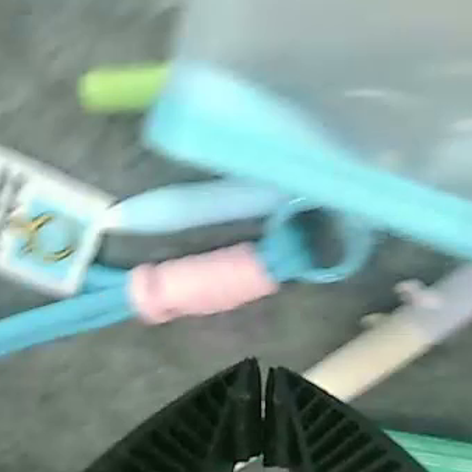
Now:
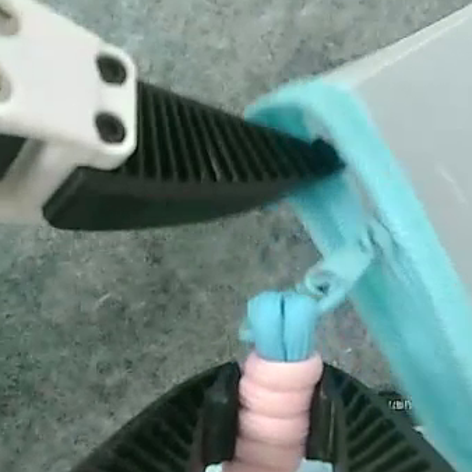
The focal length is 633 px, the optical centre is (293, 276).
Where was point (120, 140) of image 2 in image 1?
moved
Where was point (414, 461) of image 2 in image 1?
on the gripper
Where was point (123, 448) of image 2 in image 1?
on the gripper
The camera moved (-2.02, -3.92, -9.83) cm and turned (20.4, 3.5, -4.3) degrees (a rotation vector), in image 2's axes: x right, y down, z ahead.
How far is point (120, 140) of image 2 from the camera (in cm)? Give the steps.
Same point in image 1: it moved, so can't triangulate
Depth ≈ 11.4 cm
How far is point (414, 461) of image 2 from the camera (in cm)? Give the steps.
Same point in image 1: it moves with the camera, so can't triangulate
Depth ≈ 10.0 cm
